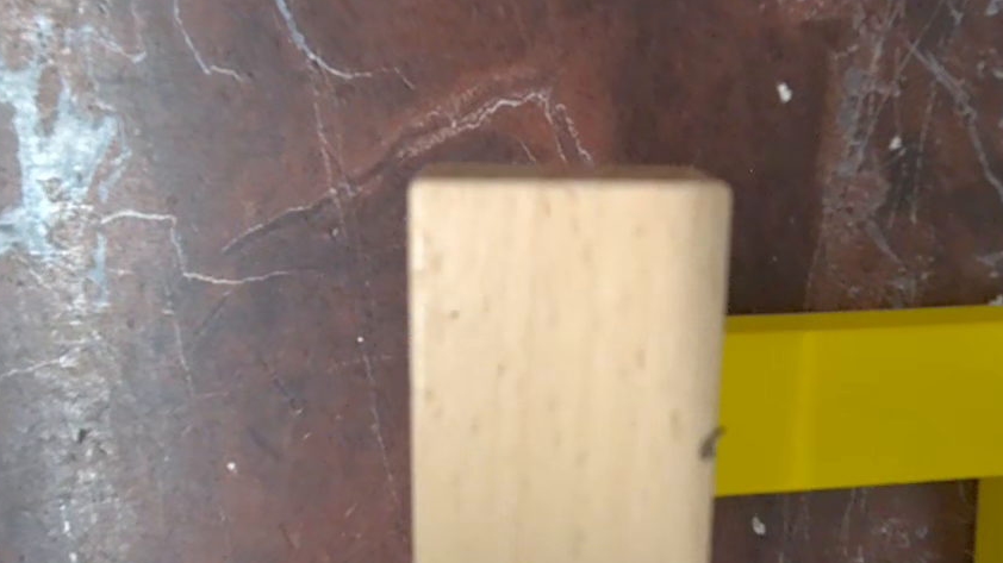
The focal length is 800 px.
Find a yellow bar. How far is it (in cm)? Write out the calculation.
Position in the image: (864, 398)
Edge pixels: (898, 310), (906, 482)
Size in the image = √((906 − 898)² + (482 − 310)²) = 172 px
Actual size ≈ 3.2 cm
Distance = focal length × actual size / size in the image = 800 × 3.2 / 172 = 14.9 cm
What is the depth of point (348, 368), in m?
0.154
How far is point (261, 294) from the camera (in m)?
0.150
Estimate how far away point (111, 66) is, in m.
0.141
